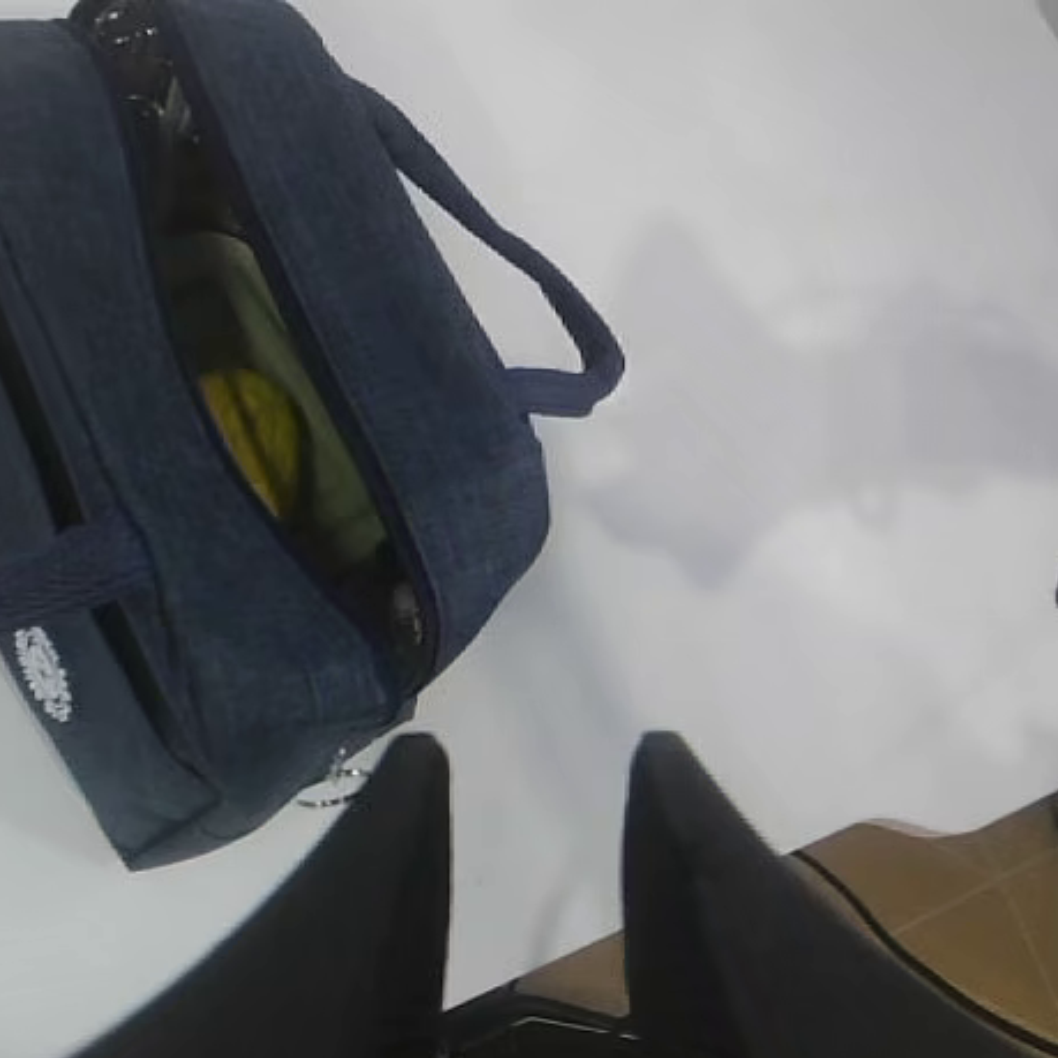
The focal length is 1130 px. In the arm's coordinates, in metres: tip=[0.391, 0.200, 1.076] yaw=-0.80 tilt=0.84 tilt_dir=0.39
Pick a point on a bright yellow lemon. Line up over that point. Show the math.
Bright yellow lemon: at (259, 436)
Spot straight below the gripper: (173, 943)
Gap right in the picture: about -0.005 m (measured parallel to the ground, though from here the point appears right of the landing spot)
Gap up in the picture: about 0.147 m
Picture right, in the arm's axes = (cos(yaw), sin(yaw)) = (cos(-0.80), sin(-0.80)) = (0.697, -0.717)
Picture up, in the arm's axes = (-sin(yaw), cos(yaw)) = (0.717, 0.697)
Move = gap right * picture right + gap up * picture up = -0.005 * (0.697, -0.717) + 0.147 * (0.717, 0.697) = (0.102, 0.106) m
Goal = tip + move = (0.391, 0.200) + (0.102, 0.106) = (0.493, 0.306) m
Distance to move = sqrt(0.102^2 + 0.106^2) = 0.147 m
Lined up before the move (within 0.02 m)? 0.147 >= 0.02, so no
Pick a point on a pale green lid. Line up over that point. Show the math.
Pale green lid: at (222, 286)
Spot straight below the gripper: (173, 943)
Gap right in the picture: about -0.021 m (measured parallel to the ground, though from here the point appears right of the landing spot)
Gap up in the picture: about 0.208 m
Picture right, in the arm's axes = (cos(yaw), sin(yaw)) = (cos(-0.80), sin(-0.80)) = (0.697, -0.717)
Picture up, in the arm's axes = (-sin(yaw), cos(yaw)) = (0.717, 0.697)
Move = gap right * picture right + gap up * picture up = -0.021 * (0.697, -0.717) + 0.208 * (0.717, 0.697) = (0.134, 0.160) m
Goal = tip + move = (0.391, 0.200) + (0.134, 0.160) = (0.525, 0.360) m
Distance to move = sqrt(0.134^2 + 0.160^2) = 0.209 m
Lined up before the move (within 0.02 m)? 0.209 >= 0.02, so no
